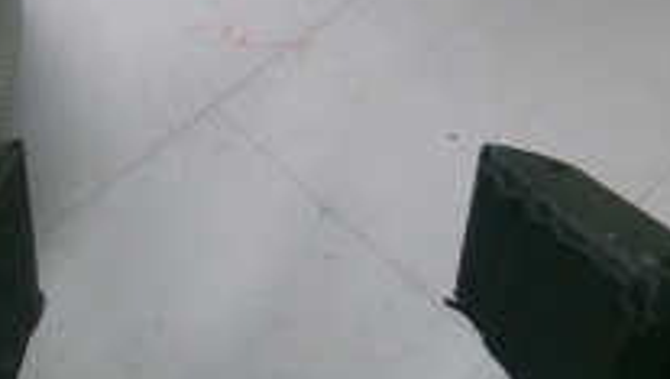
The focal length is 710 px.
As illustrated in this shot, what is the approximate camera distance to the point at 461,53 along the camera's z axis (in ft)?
0.67

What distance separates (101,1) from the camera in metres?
0.20

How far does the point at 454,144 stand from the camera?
0.19 metres

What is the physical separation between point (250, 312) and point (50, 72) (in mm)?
90

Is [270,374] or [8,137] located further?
[8,137]

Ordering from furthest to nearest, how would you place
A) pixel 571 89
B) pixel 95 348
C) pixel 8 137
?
pixel 571 89 → pixel 8 137 → pixel 95 348

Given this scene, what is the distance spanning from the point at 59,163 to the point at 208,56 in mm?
51

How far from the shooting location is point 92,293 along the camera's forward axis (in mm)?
158

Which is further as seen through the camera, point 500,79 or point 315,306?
point 500,79

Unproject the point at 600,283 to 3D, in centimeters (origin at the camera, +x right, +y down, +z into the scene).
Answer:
(2.9, 1.1, 8.4)

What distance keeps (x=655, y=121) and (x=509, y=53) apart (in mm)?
40

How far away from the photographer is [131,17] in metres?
0.20

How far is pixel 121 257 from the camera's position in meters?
0.16

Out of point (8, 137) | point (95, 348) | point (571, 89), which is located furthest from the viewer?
point (571, 89)

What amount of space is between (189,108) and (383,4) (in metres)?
0.06

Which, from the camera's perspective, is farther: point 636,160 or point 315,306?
point 636,160

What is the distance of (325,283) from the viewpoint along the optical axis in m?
0.17

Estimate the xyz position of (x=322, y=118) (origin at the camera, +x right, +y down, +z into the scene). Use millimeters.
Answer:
(-4, -18, 189)

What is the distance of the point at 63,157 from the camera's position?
17.6cm

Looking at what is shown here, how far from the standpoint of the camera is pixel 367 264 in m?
0.17

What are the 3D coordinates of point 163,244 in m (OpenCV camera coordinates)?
(-0.042, 0.013, 0.166)

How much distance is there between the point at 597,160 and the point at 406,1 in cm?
6.8

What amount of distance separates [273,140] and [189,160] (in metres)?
0.02
